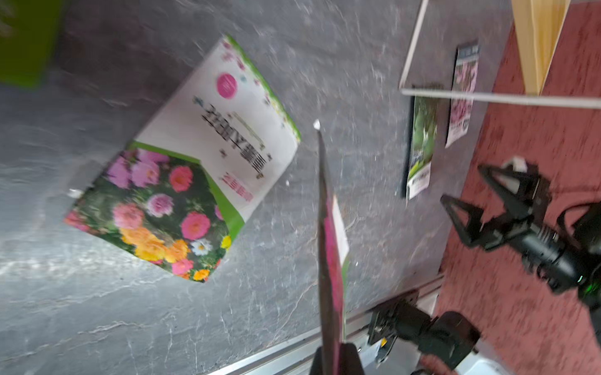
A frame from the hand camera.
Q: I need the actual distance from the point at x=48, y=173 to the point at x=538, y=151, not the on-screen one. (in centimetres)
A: Somewhere around 87.8 cm.
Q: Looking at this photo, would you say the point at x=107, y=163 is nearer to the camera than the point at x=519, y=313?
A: Yep.
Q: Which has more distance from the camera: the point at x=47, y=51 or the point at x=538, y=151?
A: I'd go with the point at x=538, y=151.
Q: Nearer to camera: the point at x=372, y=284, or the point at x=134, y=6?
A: The point at x=134, y=6.
